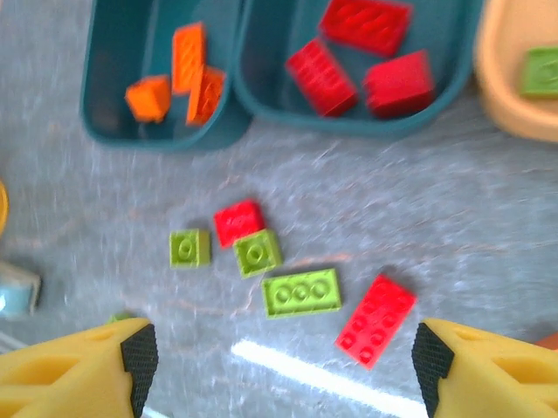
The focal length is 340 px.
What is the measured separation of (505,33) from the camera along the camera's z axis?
0.805ft

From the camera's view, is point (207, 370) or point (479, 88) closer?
point (479, 88)

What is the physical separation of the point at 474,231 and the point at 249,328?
0.20 meters

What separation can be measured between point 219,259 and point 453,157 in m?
0.22

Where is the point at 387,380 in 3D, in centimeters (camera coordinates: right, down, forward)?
(8.3, 13.1, 26.0)

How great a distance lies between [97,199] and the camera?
15.50 inches

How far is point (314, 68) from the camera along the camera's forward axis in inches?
11.07

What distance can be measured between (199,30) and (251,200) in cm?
17.9

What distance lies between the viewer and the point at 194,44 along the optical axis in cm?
34.0

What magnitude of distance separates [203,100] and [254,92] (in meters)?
0.07

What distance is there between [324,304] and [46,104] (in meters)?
0.44

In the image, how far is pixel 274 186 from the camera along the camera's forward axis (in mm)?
311

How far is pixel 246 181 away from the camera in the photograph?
0.32m

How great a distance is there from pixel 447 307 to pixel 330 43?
0.24 m

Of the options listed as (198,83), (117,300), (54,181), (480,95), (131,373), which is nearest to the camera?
(131,373)

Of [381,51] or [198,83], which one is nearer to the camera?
[381,51]

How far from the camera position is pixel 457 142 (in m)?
0.26

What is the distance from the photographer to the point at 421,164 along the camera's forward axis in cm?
26.5

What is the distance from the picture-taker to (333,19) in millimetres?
278

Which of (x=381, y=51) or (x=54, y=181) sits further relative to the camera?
(x=54, y=181)

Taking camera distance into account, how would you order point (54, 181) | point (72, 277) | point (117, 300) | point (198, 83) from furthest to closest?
point (54, 181) > point (72, 277) > point (117, 300) > point (198, 83)

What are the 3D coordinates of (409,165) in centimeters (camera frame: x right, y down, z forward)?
(10.3, -3.5, 26.8)

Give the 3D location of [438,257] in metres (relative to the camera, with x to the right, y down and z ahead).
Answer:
(0.120, 0.037, 0.254)
